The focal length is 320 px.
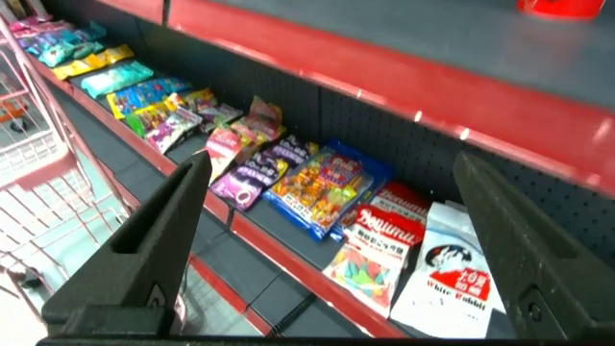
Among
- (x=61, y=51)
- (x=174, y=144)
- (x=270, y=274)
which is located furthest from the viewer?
(x=61, y=51)

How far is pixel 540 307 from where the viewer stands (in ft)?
0.253

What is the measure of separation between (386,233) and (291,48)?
1.264 feet

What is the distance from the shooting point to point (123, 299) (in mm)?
66

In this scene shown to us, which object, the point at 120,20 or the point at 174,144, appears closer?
the point at 174,144

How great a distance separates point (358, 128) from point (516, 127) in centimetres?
51.9

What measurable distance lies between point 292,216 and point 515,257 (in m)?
0.544

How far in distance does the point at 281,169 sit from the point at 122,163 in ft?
3.308

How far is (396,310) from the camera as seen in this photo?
1.653 ft

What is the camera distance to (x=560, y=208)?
20.90 inches

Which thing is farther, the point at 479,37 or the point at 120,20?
the point at 120,20

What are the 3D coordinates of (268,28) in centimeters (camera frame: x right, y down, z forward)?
(-3.8, -13.8, 29.7)

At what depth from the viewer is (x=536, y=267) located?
78 millimetres

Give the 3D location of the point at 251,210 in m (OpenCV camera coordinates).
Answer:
(-0.120, 0.075, 0.664)

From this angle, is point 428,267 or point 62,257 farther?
point 62,257

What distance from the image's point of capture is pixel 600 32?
267 millimetres

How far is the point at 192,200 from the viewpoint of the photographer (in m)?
0.107

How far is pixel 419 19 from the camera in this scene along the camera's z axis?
0.302m

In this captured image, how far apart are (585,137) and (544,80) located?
42 millimetres

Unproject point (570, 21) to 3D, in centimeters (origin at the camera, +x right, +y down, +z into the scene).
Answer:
(23.5, -13.8, 28.5)

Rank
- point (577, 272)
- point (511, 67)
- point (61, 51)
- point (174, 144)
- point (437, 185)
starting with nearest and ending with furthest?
point (577, 272) → point (511, 67) → point (437, 185) → point (174, 144) → point (61, 51)

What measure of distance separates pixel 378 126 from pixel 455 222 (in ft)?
0.807

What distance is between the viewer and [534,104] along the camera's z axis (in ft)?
0.629
